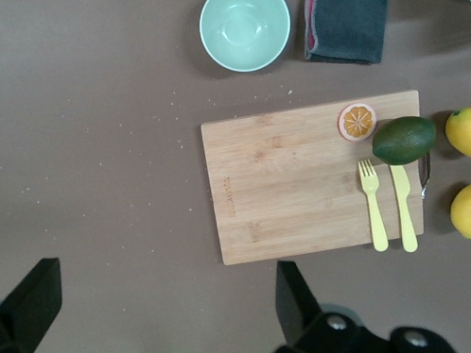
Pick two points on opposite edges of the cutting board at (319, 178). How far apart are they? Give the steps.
True span ≈ 23.7 cm
Edges: (308, 106), (331, 248)
Span in the image = √((331 − 308)² + (248 − 106)²) = 144 px
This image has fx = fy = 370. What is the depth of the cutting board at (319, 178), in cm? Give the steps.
Distance from the camera = focal length × true span / span in the image = 370 × 23.7 / 144 = 60.9 cm
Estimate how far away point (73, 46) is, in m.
0.545
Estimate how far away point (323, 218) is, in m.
0.583
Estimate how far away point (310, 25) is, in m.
0.516
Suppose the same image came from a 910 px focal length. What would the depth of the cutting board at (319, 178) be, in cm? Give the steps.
Distance from the camera = focal length × true span / span in the image = 910 × 23.7 / 144 = 149.8 cm
